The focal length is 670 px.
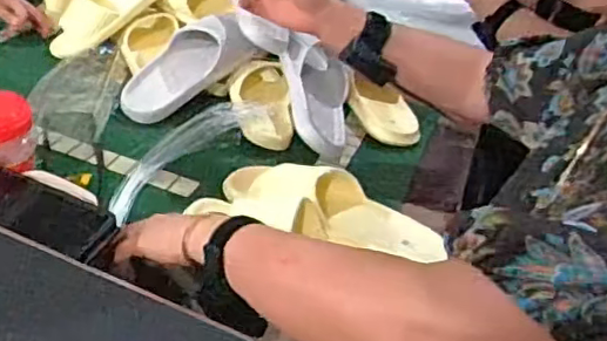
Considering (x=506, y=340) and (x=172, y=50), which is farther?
(x=172, y=50)

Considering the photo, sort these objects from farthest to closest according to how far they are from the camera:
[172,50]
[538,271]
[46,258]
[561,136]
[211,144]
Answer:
[172,50], [211,144], [561,136], [46,258], [538,271]

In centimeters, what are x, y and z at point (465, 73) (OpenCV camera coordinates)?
(20.4, -13.1, 94.1)

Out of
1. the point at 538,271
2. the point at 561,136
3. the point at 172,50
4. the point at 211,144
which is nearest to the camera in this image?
the point at 538,271

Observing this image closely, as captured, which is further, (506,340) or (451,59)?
(451,59)

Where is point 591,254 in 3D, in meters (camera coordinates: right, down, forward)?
(0.164, 0.047, 0.452)

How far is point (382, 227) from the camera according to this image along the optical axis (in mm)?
839

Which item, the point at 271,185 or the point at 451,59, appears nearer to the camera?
the point at 271,185

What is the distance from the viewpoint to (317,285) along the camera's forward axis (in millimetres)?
517

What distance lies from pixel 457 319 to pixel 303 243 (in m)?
0.120

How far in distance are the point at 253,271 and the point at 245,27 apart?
53.1 cm

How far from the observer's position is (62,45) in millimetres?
1142

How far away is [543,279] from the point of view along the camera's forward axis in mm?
450

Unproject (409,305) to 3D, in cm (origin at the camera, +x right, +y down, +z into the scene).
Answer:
(6.5, 8.7, 48.0)

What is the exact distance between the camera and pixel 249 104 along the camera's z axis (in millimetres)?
1002

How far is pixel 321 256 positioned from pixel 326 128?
1.681 feet

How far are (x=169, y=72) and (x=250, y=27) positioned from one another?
0.482ft

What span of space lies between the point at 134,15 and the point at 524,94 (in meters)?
0.626

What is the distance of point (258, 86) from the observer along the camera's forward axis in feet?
3.752

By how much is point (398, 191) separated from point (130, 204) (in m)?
0.356

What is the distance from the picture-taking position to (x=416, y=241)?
0.828 meters

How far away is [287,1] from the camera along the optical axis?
2.944 feet

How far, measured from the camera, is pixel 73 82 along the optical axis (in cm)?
98.7
